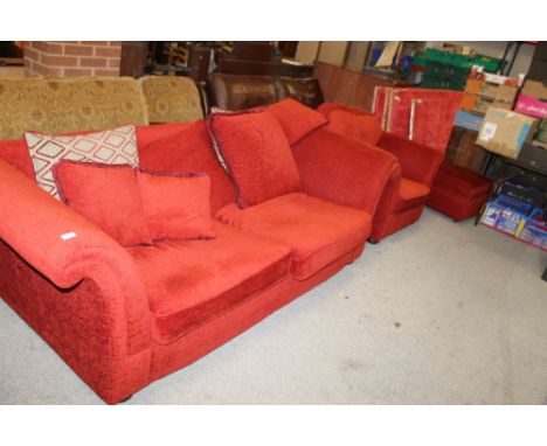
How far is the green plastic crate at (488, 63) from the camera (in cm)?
421.3
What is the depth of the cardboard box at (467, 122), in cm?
430.5
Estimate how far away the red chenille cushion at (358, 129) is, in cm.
317.2
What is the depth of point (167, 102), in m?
2.369
